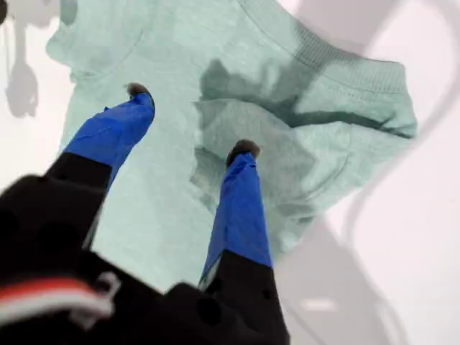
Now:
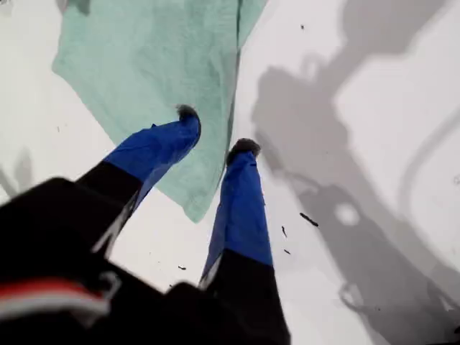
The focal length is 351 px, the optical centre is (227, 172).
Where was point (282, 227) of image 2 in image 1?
out of view
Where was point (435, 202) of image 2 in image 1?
out of view
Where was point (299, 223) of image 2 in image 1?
out of view
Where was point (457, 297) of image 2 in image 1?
out of view
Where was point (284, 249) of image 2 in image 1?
out of view
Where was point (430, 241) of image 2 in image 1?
out of view
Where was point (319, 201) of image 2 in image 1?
out of view
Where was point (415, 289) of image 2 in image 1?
out of view
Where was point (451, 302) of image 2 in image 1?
out of view
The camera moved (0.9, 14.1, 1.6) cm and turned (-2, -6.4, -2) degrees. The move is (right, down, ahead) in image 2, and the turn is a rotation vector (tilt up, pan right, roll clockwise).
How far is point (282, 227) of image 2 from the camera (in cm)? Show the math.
In image 1: out of view, so can't triangulate
Estimated depth: about 26.5 cm
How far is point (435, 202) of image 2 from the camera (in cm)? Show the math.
In image 1: out of view, so can't triangulate
Estimated depth: about 20.4 cm
